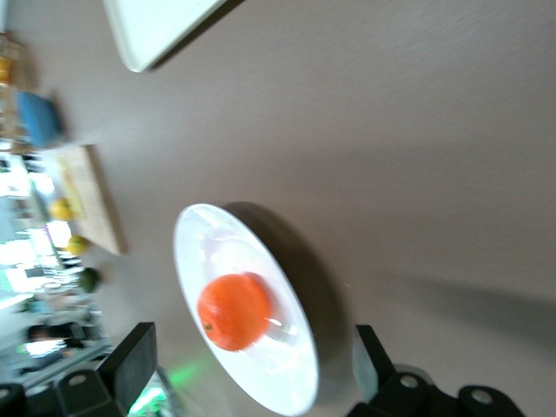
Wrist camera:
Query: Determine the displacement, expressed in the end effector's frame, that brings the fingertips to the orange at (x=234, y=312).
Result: left 2.9 centimetres / down 5.0 centimetres / forward 13.7 centimetres
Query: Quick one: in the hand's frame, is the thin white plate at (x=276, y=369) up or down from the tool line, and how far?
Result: down 12.3 centimetres
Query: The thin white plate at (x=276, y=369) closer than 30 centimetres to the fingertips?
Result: yes
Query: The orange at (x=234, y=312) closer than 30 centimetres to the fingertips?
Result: yes
